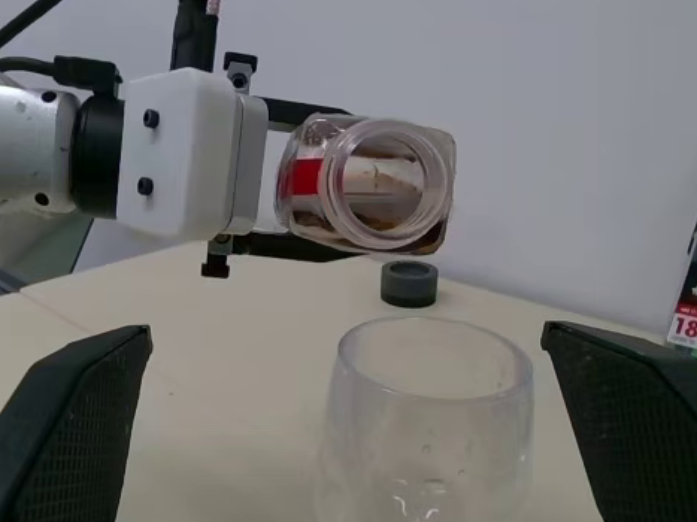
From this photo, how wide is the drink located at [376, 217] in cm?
5.5 cm

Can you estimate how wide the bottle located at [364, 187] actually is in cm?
Close to 5.4 cm.

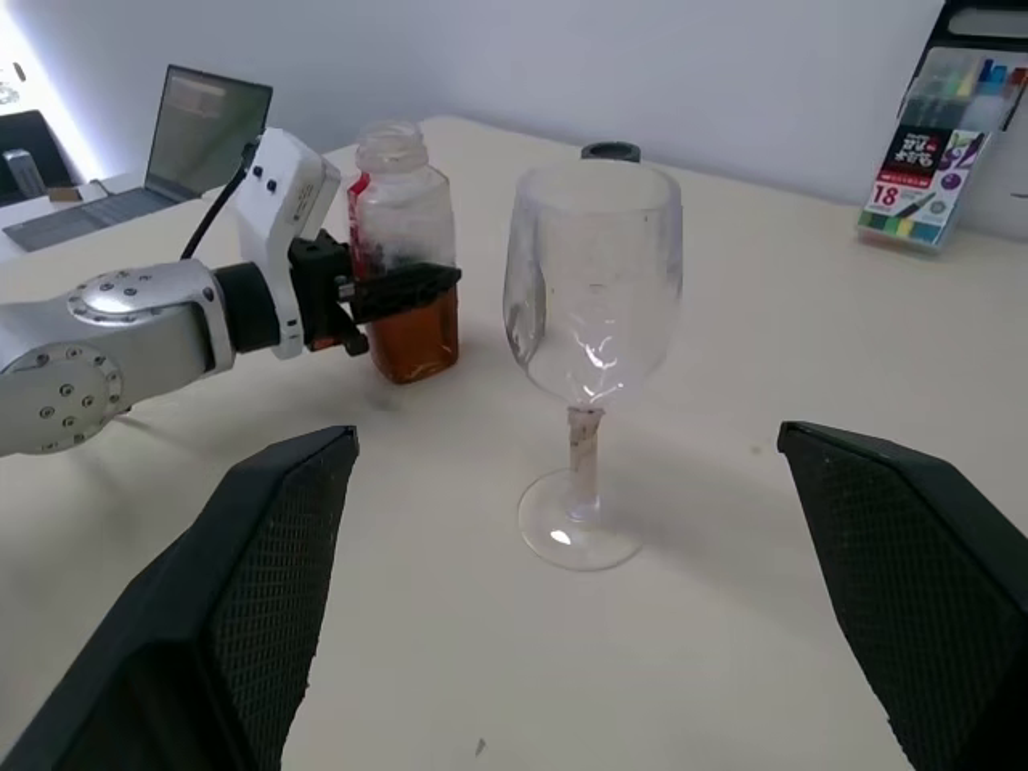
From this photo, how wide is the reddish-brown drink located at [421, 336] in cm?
5.8 cm

